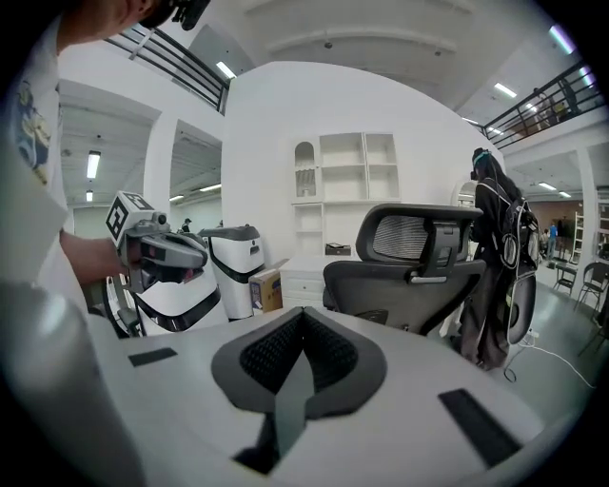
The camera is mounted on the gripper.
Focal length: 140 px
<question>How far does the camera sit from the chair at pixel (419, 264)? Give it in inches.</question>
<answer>Approx. 10.9 inches</answer>
